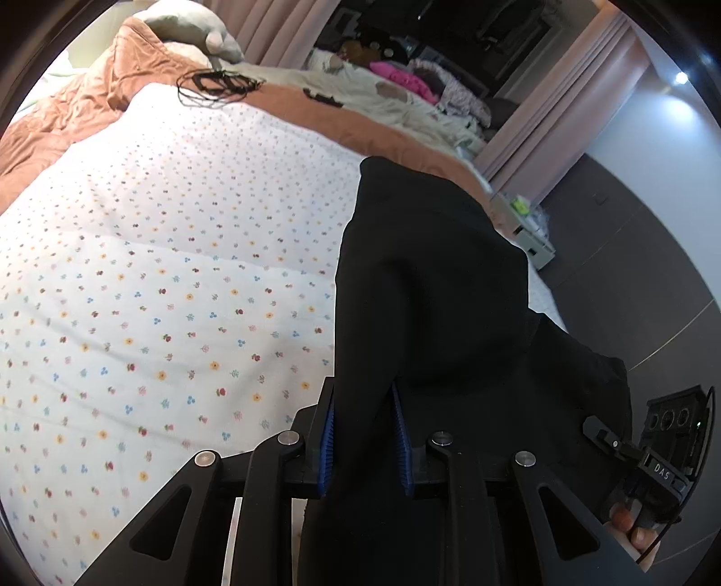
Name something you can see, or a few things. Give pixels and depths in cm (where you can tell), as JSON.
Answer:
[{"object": "large black garment", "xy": [428, 280], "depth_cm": 13.8}, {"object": "coiled black cable", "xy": [212, 86]}, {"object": "orange blanket", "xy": [90, 99]}, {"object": "flowered bedsheet", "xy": [158, 271], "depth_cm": 23.9}]

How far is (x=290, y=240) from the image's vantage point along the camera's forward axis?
1.200ft

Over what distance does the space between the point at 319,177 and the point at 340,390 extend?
20.32 inches

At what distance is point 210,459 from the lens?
63mm

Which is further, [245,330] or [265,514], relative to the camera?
[245,330]

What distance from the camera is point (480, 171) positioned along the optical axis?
146.1 cm

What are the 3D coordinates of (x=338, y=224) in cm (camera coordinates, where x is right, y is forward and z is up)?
(-3.9, 44.9, 14.7)

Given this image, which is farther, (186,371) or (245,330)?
(245,330)

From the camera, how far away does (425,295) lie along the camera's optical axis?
13.7cm

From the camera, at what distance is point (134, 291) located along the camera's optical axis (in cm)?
21.2

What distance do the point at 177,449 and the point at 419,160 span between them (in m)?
0.824

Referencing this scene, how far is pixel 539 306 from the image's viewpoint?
0.680 metres

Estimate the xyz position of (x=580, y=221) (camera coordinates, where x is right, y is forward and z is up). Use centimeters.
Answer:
(145.0, 134.6, 60.3)

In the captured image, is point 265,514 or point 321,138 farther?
point 321,138

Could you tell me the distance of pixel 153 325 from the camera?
207mm

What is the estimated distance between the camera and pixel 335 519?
0.102 metres

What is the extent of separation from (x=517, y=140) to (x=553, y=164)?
37.1 centimetres

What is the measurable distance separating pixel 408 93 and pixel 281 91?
3.362ft
